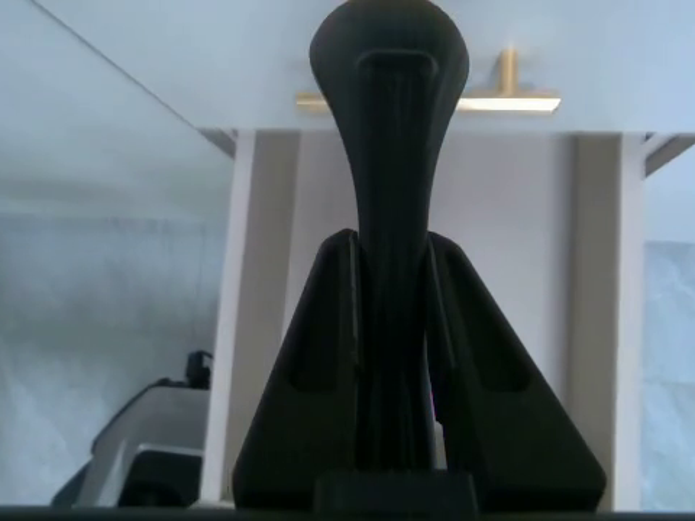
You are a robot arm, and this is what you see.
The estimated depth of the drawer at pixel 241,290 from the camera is 0.45 m.
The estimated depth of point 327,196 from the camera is 0.58 m.
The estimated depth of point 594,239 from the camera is 0.46 m.
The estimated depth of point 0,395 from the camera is 1.07 m.
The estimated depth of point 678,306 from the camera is 0.79 m.
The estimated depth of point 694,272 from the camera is 0.78 m.
